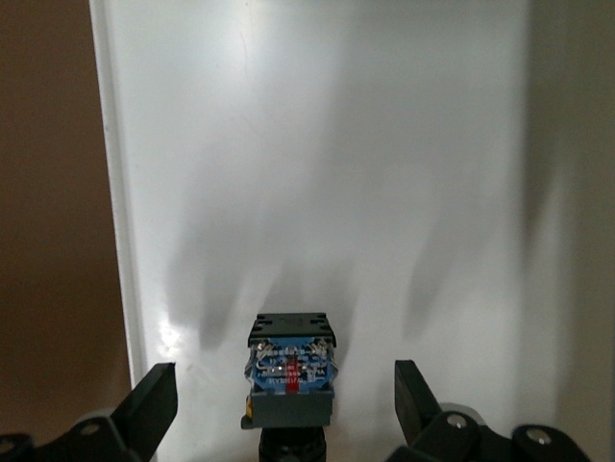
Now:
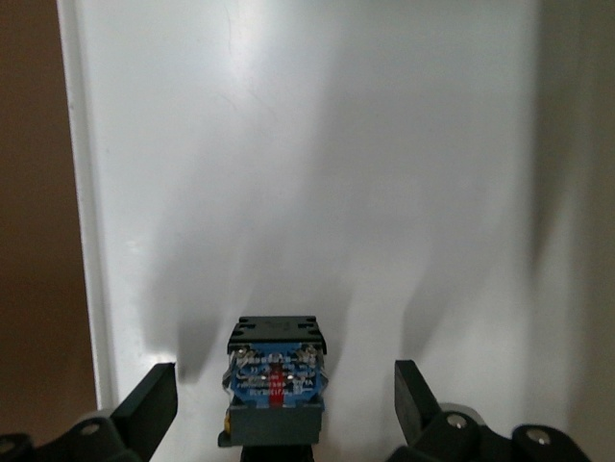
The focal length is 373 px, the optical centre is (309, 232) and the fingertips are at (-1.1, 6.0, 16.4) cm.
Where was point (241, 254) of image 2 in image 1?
[257, 256]
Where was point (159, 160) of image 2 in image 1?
[184, 174]
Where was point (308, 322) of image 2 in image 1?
[319, 319]
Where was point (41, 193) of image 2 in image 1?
[81, 205]
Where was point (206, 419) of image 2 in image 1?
[229, 404]
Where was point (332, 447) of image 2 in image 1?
[341, 428]
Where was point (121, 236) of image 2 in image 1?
[151, 243]
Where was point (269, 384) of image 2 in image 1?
[286, 374]
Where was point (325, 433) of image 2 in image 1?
[335, 416]
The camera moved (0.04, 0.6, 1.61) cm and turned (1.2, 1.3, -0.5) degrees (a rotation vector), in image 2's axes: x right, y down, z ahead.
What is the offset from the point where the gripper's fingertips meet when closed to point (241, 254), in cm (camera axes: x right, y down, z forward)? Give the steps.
In image 1: (257, 256)
Lens distortion: small
Without the rotation = (257, 256) rotated by (-1.2, -1.3, 0.5) degrees = (248, 263)
Parallax in y = 263 − 254 = 9 px, too small to triangulate
Depth ≈ 15.2 cm
Right of the camera = (x − centre x) × depth ÷ focal length = (241 − 309) × 15.2 ÷ 373 = -2.8 cm
Down from the camera = (y − centre y) × depth ÷ focal length = (254 − 232) × 15.2 ÷ 373 = 0.9 cm
From the fingertips = (right, down, depth) − fingertips = (-2.8, 0.9, 15.2) − (-1.1, 6.0, 16.4) = (-1.7, -5.1, -1.2) cm
If I closed now, would that point be between the fingertips? no
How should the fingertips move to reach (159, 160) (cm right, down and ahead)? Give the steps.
In image 1: (184, 174)
Lens distortion: small
Without the rotation = (184, 174) rotated by (-1.2, -1.3, 0.5) degrees = (175, 180)
Parallax in y = 180 − 160 = 20 px
Pixels from centre = 180 − 232 = -52 px
Depth = (focal length × move down − pixels from centre × move ahead) ÷ parallax = (373 × 0.6 − (-52) × 1.61) ÷ 20 = (223.8 − (-83.72)) ÷ 20 = 307.52 ÷ 20 = 15.4 cm
Right of the camera = (x − centre x) × depth ÷ focal length = (159 − 309) × 15.4 ÷ 373 = -6.2 cm
Down from the camera = (y − centre y) × depth ÷ focal length = (160 − 232) × 15.4 ÷ 373 = -3.0 cm
From the fingertips = (right, down, depth) − fingertips = (-6.2, -3.0, 15.4) − (-1.1, 6.0, 16.4) = (-5.1, -9.0, -1.0) cm
If I closed now, would that point be between the fingertips? no
